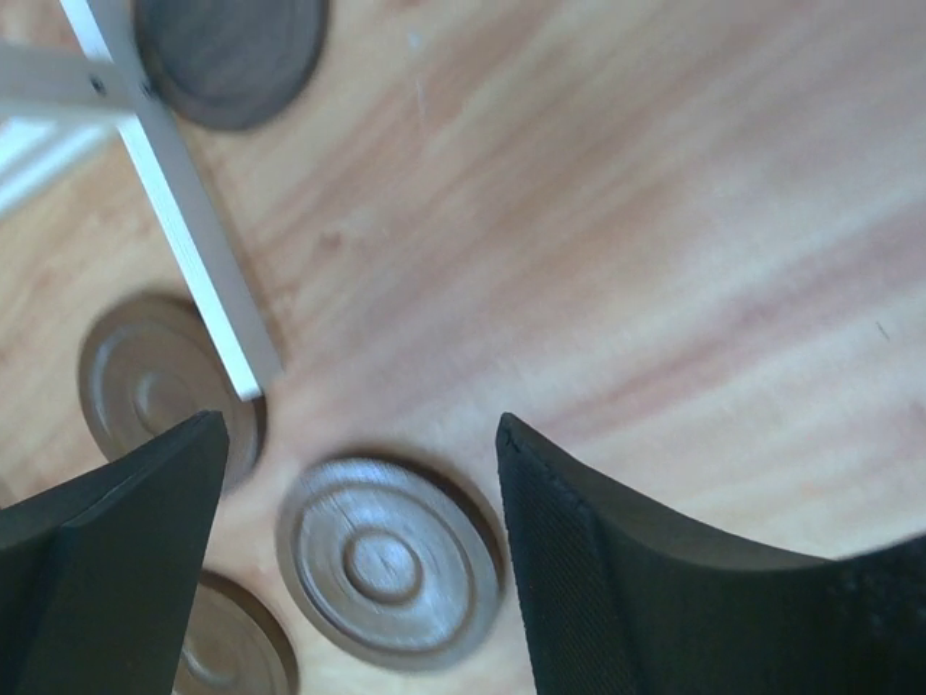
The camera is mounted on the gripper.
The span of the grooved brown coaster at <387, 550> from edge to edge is 10.8 cm.
